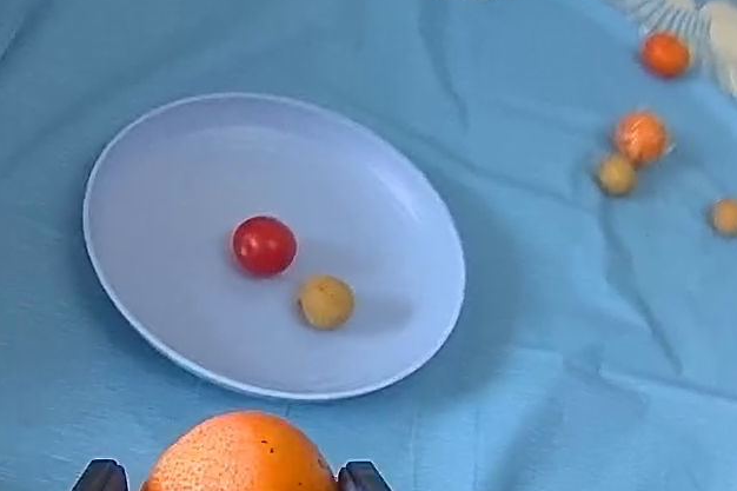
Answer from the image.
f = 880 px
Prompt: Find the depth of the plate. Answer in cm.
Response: 47.8cm

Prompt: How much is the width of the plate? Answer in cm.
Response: 19.9cm

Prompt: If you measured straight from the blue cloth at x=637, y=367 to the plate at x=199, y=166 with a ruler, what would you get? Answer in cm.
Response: 27.2cm

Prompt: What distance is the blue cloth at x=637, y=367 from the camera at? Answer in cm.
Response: 45.9cm

